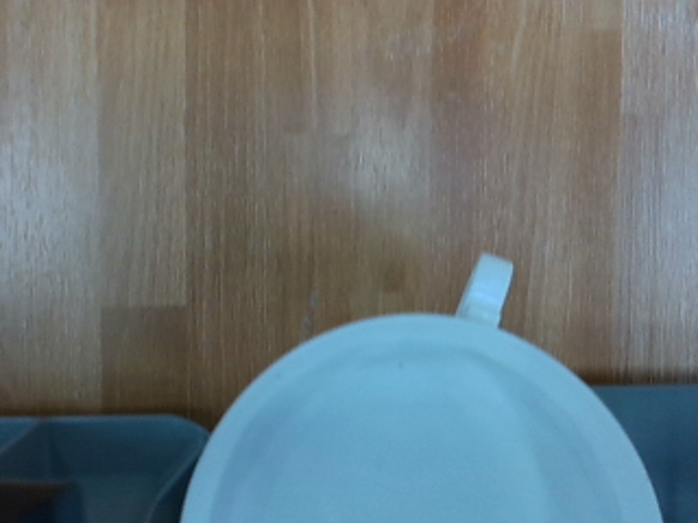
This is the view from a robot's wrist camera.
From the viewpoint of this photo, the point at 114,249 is 0.22 m away.
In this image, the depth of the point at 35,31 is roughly 0.21 m.
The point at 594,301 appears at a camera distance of 0.24 m.
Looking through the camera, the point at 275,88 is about 0.22 m away.
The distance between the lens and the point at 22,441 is 0.19 m.
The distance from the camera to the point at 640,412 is 0.22 m.
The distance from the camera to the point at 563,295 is 0.23 m.
